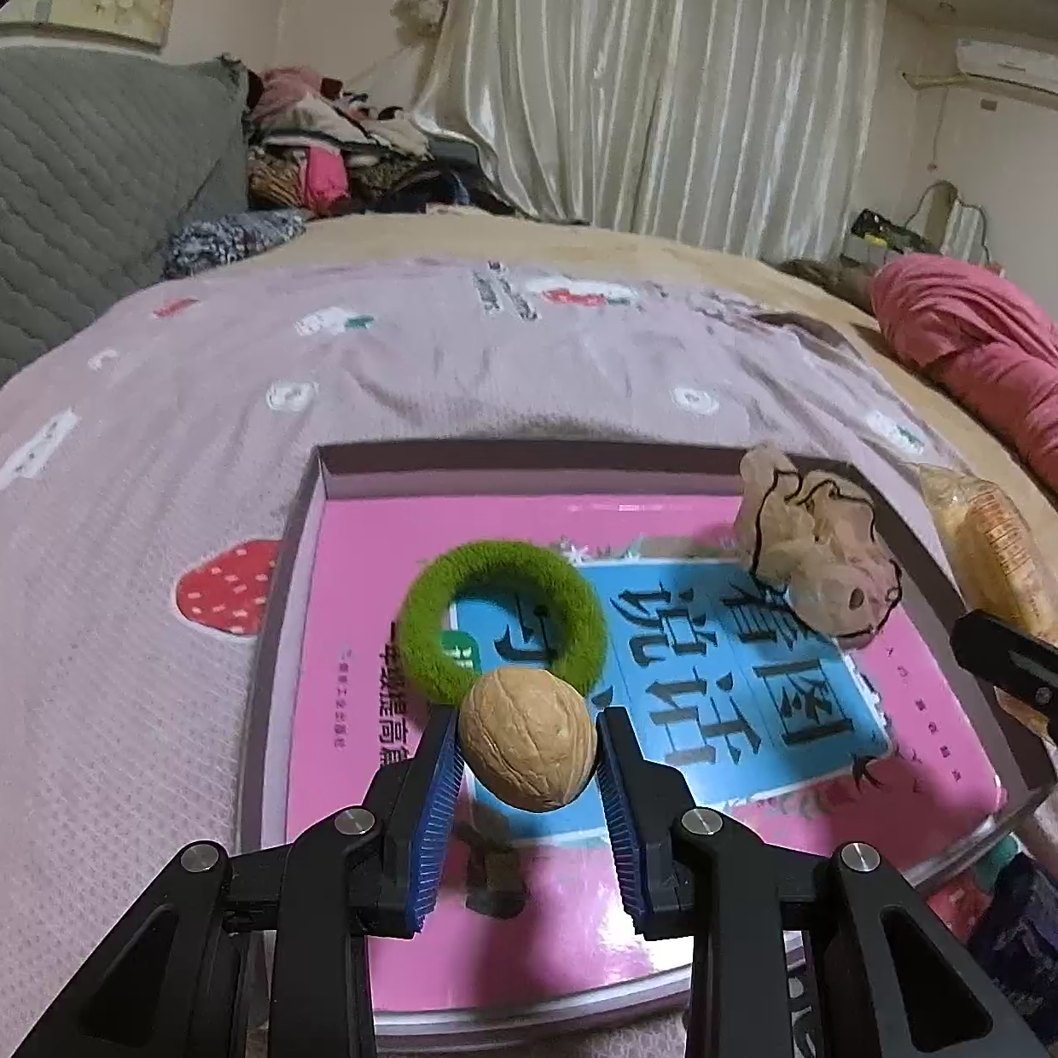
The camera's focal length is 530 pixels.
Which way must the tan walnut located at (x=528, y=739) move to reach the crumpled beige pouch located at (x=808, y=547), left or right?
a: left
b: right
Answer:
b
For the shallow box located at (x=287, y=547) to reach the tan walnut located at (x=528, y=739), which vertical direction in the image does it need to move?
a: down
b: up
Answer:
a
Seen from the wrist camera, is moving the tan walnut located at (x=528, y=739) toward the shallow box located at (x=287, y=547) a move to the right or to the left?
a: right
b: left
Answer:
b
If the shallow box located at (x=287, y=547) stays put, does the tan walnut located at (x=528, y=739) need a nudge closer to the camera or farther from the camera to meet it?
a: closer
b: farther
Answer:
b
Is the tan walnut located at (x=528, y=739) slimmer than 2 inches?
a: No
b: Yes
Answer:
b
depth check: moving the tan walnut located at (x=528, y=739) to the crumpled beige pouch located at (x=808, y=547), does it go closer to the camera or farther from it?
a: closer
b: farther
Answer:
b
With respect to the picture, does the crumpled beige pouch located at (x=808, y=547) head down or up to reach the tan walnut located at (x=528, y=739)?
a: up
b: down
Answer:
b
